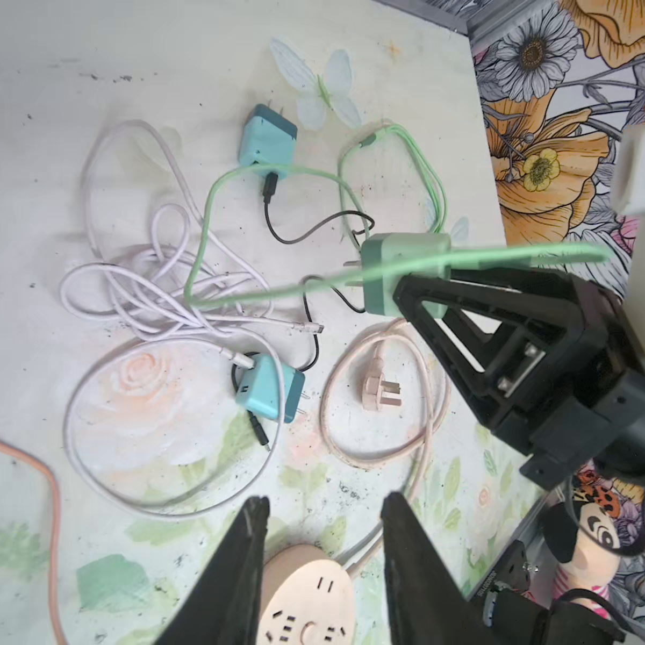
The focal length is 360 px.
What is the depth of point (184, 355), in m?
0.274
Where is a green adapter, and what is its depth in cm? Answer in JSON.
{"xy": [387, 247], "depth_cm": 19.4}
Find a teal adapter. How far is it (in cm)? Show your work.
Position in the image: (269, 133)
Edges: (243, 133), (295, 140)
Size in pixels = √((295 − 243)² + (140 − 133)²) = 52 px
True size ≈ 4.4 cm
Distance = focal length × true size ÷ size in pixels = 360 × 4.4 ÷ 52 = 30.5 cm
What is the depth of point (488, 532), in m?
0.502
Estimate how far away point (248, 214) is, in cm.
31.6
